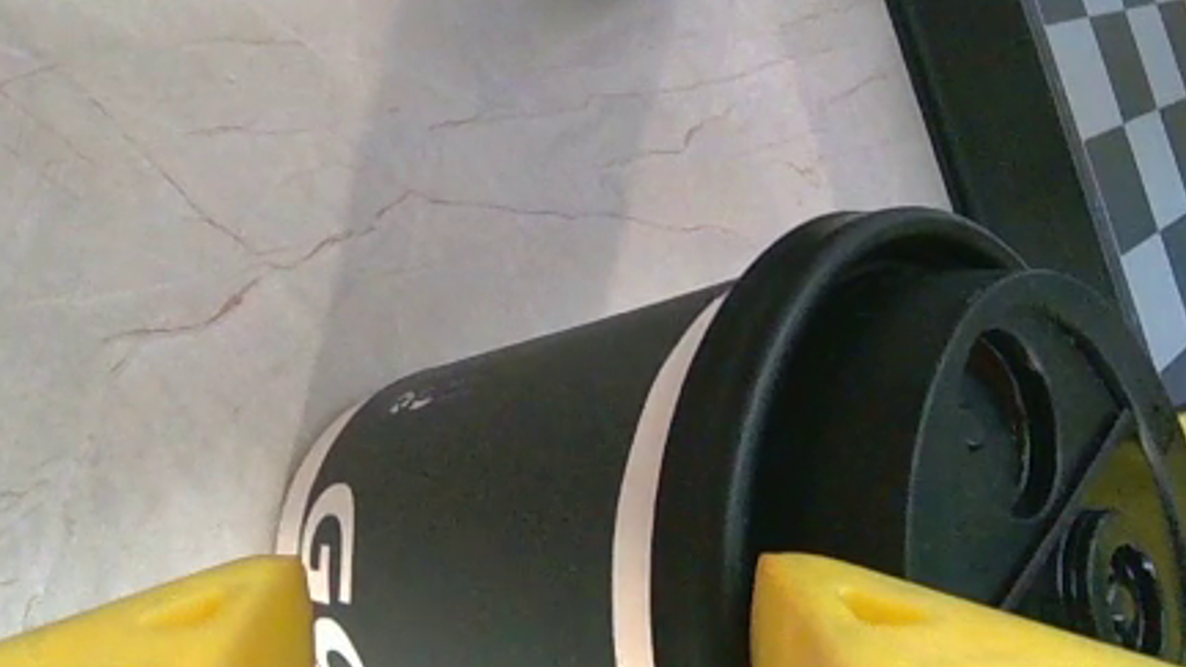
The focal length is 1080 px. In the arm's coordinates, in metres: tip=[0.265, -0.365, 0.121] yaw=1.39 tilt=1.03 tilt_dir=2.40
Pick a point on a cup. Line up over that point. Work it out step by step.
Cup: pixel (539, 544)
Spot straight below the gripper: (90, 616)
Offset right in the image ≈ 0.013 m
Offset up in the image ≈ 0.007 m
Image right, in the arm's axes = (cos(yaw), sin(yaw)) = (cos(1.39), sin(1.39)) = (0.180, 0.984)
Image up, in the arm's axes = (-sin(yaw), cos(yaw)) = (-0.984, 0.180)
Move = offset right × image right + offset up × image up = 0.013 × (0.180, 0.984) + 0.007 × (-0.984, 0.180) = (-0.005, 0.014) m
New position = tip + move = (0.265, -0.365) + (-0.005, 0.014) = (0.260, -0.351) m
Distance to move = √((-0.005)² + 0.014²) = 0.015 m
Lined up already (within 0.02 m)? 0.015 < 0.02, so yes
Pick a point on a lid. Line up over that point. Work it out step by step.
Lid: pixel (951, 451)
Spot straight below the gripper: (90, 616)
Offset right in the image ≈ 0.028 m
Offset up in the image ≈ 0.014 m
Image right, in the arm's axes = (cos(yaw), sin(yaw)) = (cos(1.39), sin(1.39)) = (0.180, 0.984)
Image up, in the arm's axes = (-sin(yaw), cos(yaw)) = (-0.984, 0.180)
Move = offset right × image right + offset up × image up = 0.028 × (0.180, 0.984) + 0.014 × (-0.984, 0.180) = (-0.009, 0.030) m
New position = tip + move = (0.265, -0.365) + (-0.009, 0.030) = (0.256, -0.335) m
Distance to move = √((-0.009)² + 0.030²) = 0.031 m
Lined up already (within 0.02 m)? 0.031 ≥ 0.02, so no
